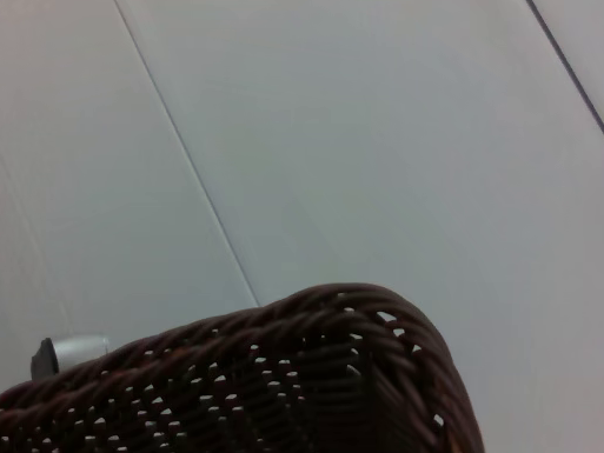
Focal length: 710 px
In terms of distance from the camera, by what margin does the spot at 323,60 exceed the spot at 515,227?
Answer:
About 3.7 inches further away.
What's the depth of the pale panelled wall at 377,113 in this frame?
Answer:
I'd estimate 24.5 inches.
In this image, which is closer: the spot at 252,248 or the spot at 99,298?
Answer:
The spot at 252,248, by the look of it.
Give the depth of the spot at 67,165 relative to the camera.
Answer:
Looks like 36.6 inches.
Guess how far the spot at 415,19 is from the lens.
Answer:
Close to 23.0 inches.
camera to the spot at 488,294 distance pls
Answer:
Its depth is about 22.7 inches.
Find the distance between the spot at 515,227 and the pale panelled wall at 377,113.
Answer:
6.1 inches
